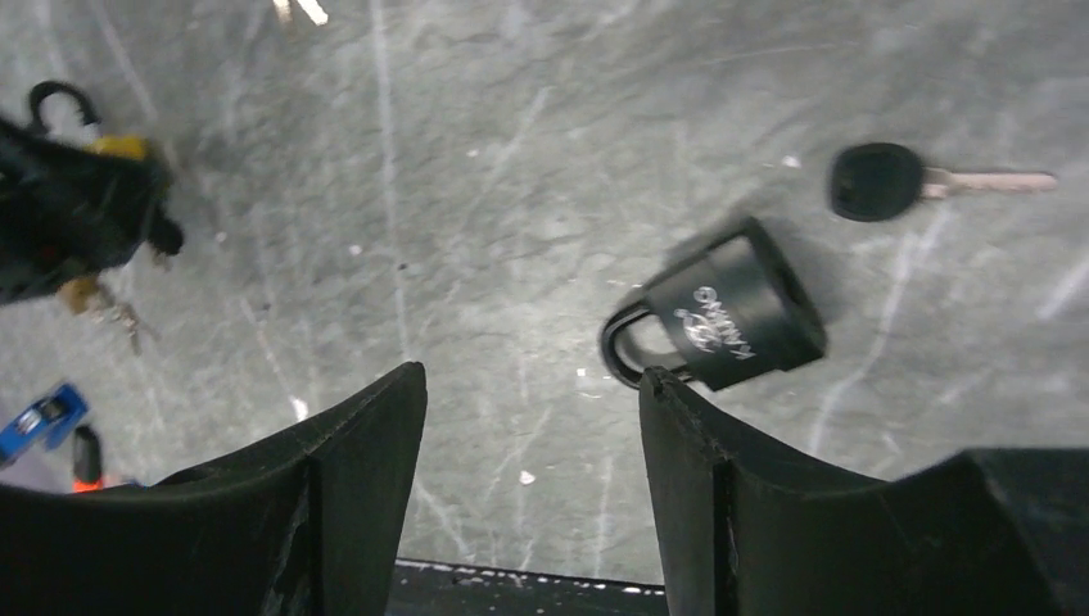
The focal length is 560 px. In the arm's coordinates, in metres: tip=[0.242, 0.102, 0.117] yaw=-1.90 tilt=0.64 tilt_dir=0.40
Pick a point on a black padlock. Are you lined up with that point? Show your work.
Black padlock: at (727, 300)
Spot straight below the gripper: (654, 258)
Error right in the picture: about 0.036 m
Error up in the picture: about -0.004 m
Picture right, in the arm's axes = (cos(yaw), sin(yaw)) = (cos(-1.90), sin(-1.90)) = (-0.323, -0.946)
Picture up, in the arm's axes = (-sin(yaw), cos(yaw)) = (0.946, -0.323)
Move = error right * picture right + error up * picture up = 0.036 * (-0.323, -0.946) + (-0.004) * (0.946, -0.323) = (-0.015, -0.033) m
Goal = tip + move = (0.242, 0.102) + (-0.015, -0.033) = (0.227, 0.069) m
Length of the move = sqrt((-0.015)^2 + (-0.033)^2) = 0.036 m
Lined up (within 0.02 m)? 0.036 >= 0.02, so no
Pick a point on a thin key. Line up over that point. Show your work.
Thin key: at (943, 182)
Spot straight below the gripper: (654, 258)
Error right in the picture: about 0.097 m
Error up in the picture: about 0.041 m
Picture right, in the arm's axes = (cos(yaw), sin(yaw)) = (cos(-1.90), sin(-1.90)) = (-0.323, -0.946)
Picture up, in the arm's axes = (-sin(yaw), cos(yaw)) = (0.946, -0.323)
Move = error right * picture right + error up * picture up = 0.097 * (-0.323, -0.946) + 0.041 * (0.946, -0.323) = (0.007, -0.105) m
Goal = tip + move = (0.242, 0.102) + (0.007, -0.105) = (0.249, -0.003) m
Length of the move = sqrt(0.007^2 + (-0.105)^2) = 0.105 m
Lined up before the move (within 0.02 m)? 0.105 >= 0.02, so no
